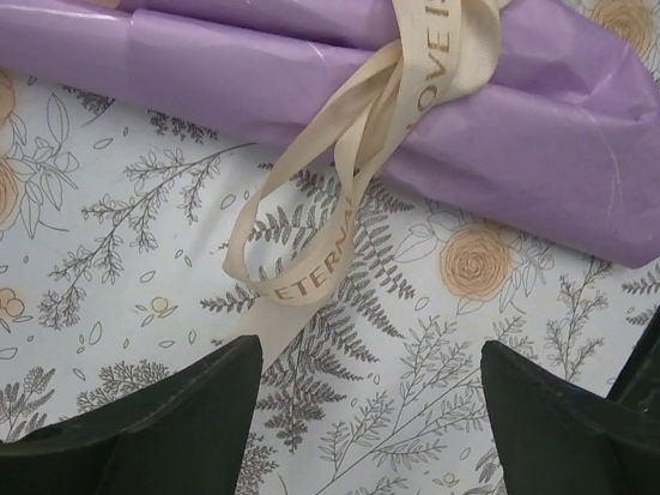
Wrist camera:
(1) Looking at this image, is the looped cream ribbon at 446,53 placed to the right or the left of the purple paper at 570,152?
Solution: Left.
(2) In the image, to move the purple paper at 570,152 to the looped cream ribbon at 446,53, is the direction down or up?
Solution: Up.
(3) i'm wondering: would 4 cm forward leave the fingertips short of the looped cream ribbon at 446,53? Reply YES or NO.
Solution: YES.
